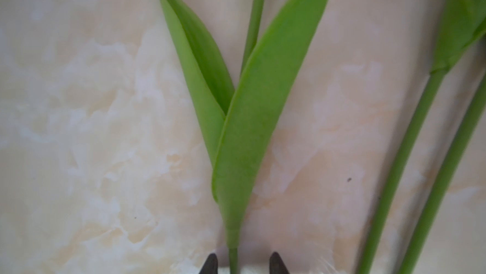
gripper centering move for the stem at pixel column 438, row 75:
Right by 8.4 cm, up by 8.2 cm
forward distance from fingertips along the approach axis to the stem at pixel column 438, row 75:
2.2 cm
